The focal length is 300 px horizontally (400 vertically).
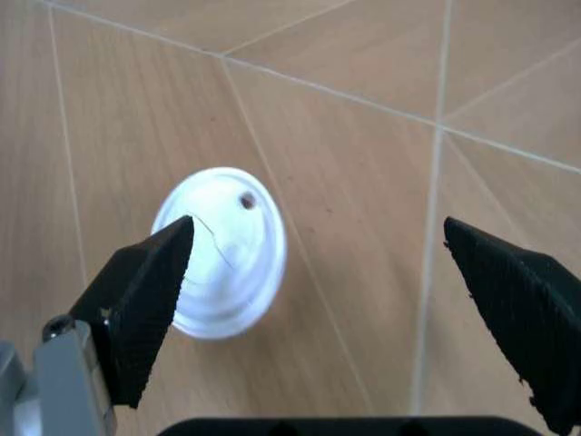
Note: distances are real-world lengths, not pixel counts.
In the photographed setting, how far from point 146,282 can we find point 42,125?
0.28 meters

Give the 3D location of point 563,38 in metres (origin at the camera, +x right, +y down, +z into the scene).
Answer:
(0.291, -0.146, 0.308)

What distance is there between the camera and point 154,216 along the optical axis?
0.772ft

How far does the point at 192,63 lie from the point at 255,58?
0.06 meters

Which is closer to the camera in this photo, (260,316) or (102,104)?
(260,316)

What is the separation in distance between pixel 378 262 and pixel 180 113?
203 mm

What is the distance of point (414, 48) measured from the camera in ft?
0.99

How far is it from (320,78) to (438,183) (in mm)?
133

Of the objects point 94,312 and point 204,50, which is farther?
point 204,50

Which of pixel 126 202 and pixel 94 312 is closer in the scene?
pixel 94 312

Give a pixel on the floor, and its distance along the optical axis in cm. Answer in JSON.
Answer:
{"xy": [363, 182], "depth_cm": 24.7}

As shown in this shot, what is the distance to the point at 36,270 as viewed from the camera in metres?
0.22

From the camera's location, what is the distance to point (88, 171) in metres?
0.25

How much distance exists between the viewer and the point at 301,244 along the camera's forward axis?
226mm

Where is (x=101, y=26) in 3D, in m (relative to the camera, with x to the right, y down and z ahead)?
(-0.209, -0.162, 0.318)

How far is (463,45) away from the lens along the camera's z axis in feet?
1.00

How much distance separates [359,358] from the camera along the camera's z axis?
0.651ft

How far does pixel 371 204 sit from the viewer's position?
0.784 feet
